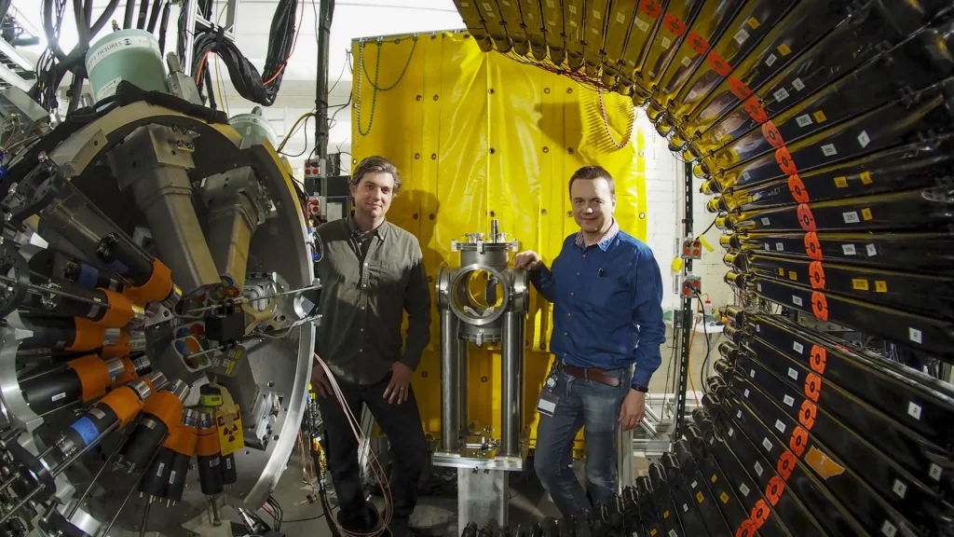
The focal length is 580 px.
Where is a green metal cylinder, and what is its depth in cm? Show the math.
Pixel: (125, 62)
Edge pixels: (86, 68), (161, 59)
Size in the image = √((161 - 86)² + (68 - 59)²) = 76 px
Physical size ≈ 20.3 cm
Depth = focal length × physical size / size in the image = 580 × 20.3 / 76 = 154.9 cm
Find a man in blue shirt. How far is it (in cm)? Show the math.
Pixel: (593, 341)
Edge pixels: (579, 510), (605, 172)
Size in the image = √((605 - 579)² + (510 - 172)²) = 339 px
Physical size ≈ 126.2 cm
Depth = focal length × physical size / size in the image = 580 × 126.2 / 339 = 215.9 cm
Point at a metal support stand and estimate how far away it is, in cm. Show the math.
Pixel: (684, 308)
Edge pixels: (676, 439), (689, 164)
Size in the image = √((689 - 676)² + (439 - 164)²) = 275 px
Physical size ≈ 121.8 cm
Depth = focal length × physical size / size in the image = 580 × 121.8 / 275 = 256.9 cm
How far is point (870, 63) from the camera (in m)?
1.071
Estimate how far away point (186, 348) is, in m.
1.446
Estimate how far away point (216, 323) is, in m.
1.427
